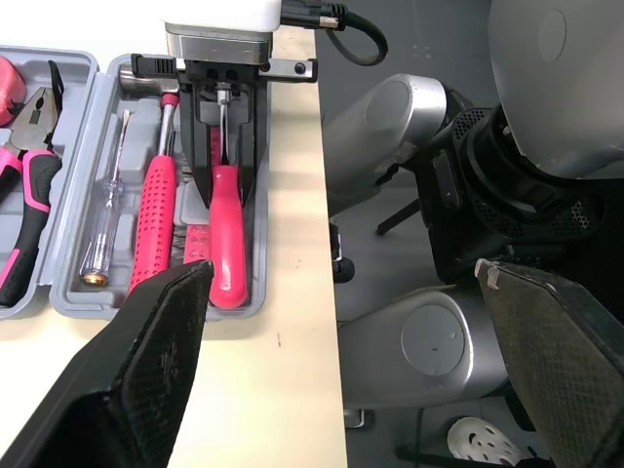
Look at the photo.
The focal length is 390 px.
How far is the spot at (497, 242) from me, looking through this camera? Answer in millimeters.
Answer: 319mm.
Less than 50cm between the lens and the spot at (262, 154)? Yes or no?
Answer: Yes.
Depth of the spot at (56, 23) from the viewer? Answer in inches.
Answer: 12.3in.
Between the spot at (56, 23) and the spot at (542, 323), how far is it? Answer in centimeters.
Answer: 40.1cm.
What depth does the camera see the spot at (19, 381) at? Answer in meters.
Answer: 0.211m.
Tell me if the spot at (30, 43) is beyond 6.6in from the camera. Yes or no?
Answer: Yes.
